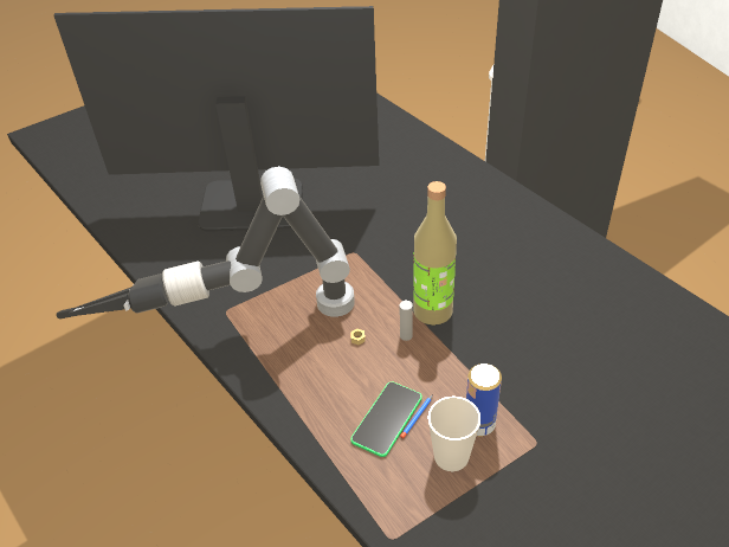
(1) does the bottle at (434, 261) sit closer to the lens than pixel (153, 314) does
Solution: Yes.
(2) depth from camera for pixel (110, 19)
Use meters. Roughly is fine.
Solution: Around 1.4 meters.
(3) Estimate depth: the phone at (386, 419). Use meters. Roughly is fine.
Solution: Around 1.3 meters.
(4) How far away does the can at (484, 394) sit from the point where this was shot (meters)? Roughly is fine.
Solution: Around 1.2 meters.
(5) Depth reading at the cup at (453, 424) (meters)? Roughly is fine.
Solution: Around 1.2 meters.
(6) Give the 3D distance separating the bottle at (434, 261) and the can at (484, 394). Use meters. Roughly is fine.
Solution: Around 0.3 meters.
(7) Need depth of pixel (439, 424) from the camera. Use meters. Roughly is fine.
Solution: Around 1.2 meters.
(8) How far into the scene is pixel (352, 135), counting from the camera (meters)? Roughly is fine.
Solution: Around 1.6 meters.
